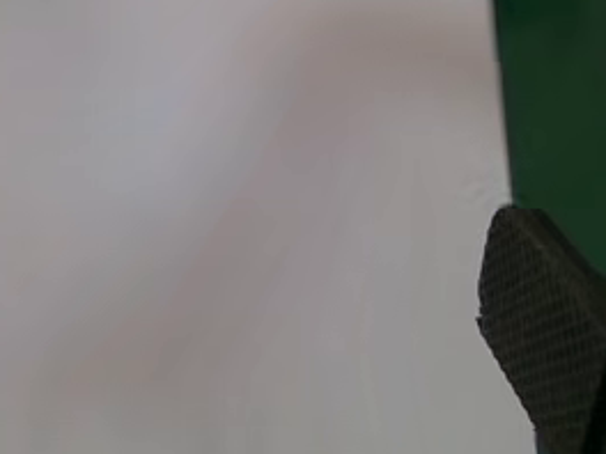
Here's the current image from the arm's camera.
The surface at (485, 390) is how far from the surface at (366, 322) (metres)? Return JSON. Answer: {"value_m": 0.076}
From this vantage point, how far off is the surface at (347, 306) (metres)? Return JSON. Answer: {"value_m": 0.597}
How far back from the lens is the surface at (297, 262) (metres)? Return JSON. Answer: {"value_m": 0.601}
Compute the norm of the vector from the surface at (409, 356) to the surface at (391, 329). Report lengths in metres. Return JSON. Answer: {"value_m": 0.019}
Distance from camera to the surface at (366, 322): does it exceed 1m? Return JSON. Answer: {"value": false}
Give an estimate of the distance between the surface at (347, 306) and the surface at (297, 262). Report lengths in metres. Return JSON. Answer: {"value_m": 0.038}
